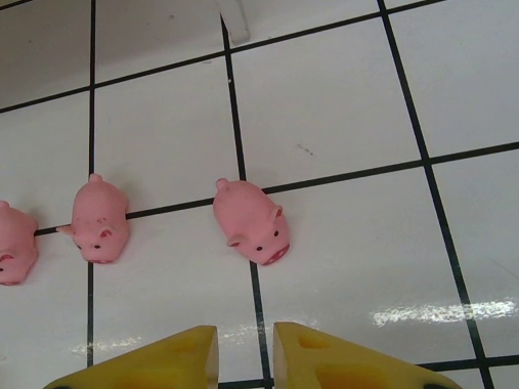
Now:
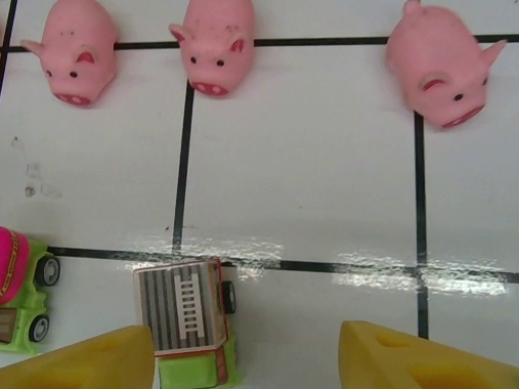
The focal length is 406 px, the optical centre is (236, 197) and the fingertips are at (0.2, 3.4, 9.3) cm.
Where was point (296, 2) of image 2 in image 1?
[158, 178]
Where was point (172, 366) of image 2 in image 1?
out of view
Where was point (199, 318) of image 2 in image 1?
out of view
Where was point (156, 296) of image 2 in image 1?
out of view
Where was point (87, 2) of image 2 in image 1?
[6, 213]
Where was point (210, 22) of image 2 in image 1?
[86, 218]
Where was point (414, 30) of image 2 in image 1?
[222, 204]
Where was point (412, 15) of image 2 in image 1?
[220, 192]
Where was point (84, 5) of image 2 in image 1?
[3, 217]
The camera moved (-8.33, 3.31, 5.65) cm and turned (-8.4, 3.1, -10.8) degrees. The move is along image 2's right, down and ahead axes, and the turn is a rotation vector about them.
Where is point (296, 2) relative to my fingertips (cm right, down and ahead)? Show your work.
Same point in image 1: (158, 178)
Lens distortion: small
Without the rotation = (158, 178) rotated by (8.4, -3.1, 10.8) degrees = (144, 100)
Disparity in x = 144 - 296 = -152 px
Pixels from centre = 144 - 236 = -92 px
Depth = (focal length * move right - pixels from centre * move ahead) / disparity = (406 * (-8.33) - (-92) * 5.65) / (-152) = (-3381.98 - (-519.8)) / (-152) = -2862.18 / (-152) = 18.8 cm
Right of the camera = (x - centre x) * depth / focal length = (296 - 236) * 18.8 / 406 = 2.8 cm
Down from the camera = (y - centre y) * depth / focal length = (2 - 197) * 18.8 / 406 = -9.0 cm
Offset = (right, down, depth) - fingertips = (2.8, -9.0, 18.8) - (0.2, 3.4, 9.3) = (2.6, -12.4, 9.5) cm
Would closing now pinch that exact spot? no
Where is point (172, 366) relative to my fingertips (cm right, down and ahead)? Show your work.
Same point in image 1: out of view, so can't triangulate
Depth ~ 13.2 cm
Right of the camera = (x - centre x) * depth / focal length = (172 - 236) * 13.2 / 406 = -2.1 cm
Down from the camera = (y - centre y) * depth / focal length = (366 - 197) * 13.2 / 406 = 5.5 cm
Offset = (right, down, depth) - fingertips = (-2.1, 5.5, 13.2) - (0.2, 3.4, 9.3) = (-2.3, 2.1, 3.9) cm
Would closing now pinch that exact spot? no
